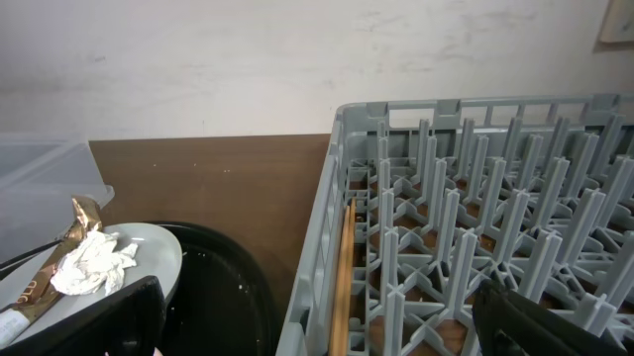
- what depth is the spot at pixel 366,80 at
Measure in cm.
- The spot at pixel 366,80 sits about 57.7 cm away.
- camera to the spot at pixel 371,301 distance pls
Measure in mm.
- Depth: 268 mm.
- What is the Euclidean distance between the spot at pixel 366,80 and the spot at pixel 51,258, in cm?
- Around 51.4 cm.
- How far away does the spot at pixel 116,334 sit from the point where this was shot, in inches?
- Looks like 3.0 in.
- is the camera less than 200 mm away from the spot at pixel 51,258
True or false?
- False
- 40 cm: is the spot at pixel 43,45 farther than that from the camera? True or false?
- True
